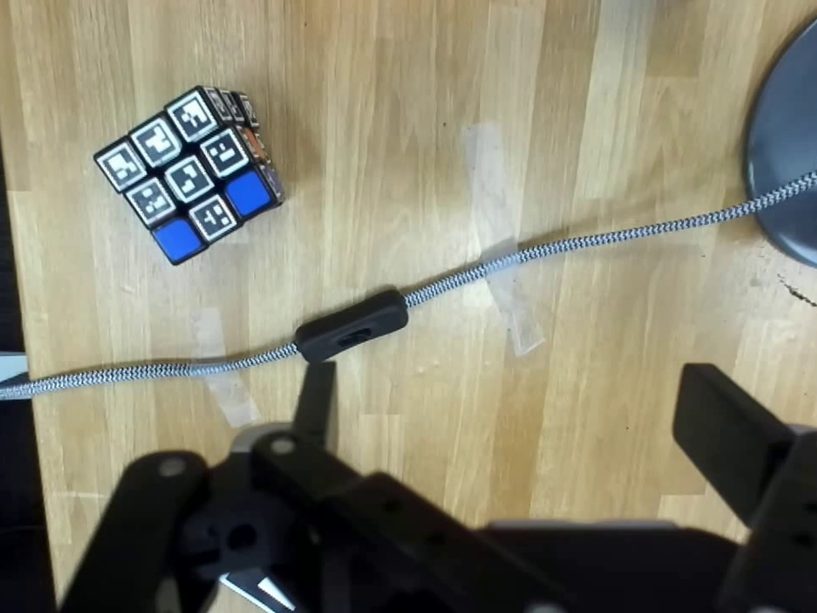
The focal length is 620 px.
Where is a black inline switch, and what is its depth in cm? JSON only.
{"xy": [376, 316], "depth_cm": 31.5}
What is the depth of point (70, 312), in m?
0.33
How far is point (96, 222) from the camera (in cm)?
31.4
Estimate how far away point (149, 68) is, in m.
0.29
